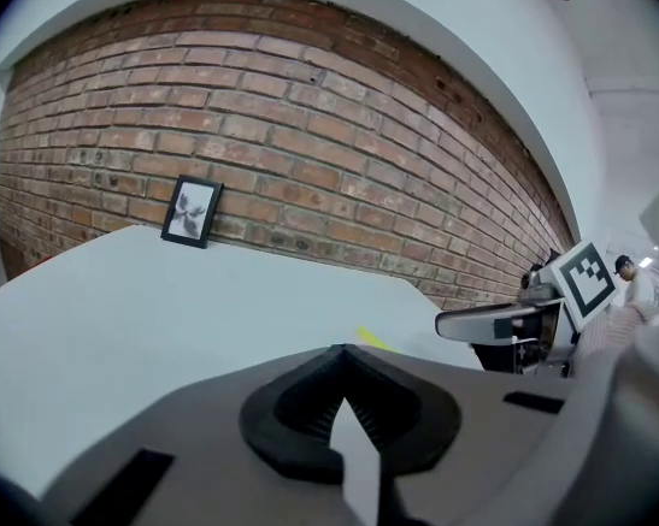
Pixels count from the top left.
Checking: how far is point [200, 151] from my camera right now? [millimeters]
From the look of it, point [200, 151] is 325 mm from the camera.
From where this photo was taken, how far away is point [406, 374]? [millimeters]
From the lens, point [406, 374] is about 69 mm away.
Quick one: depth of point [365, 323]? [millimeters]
The distance between the lens and point [365, 323] is 301 mm.
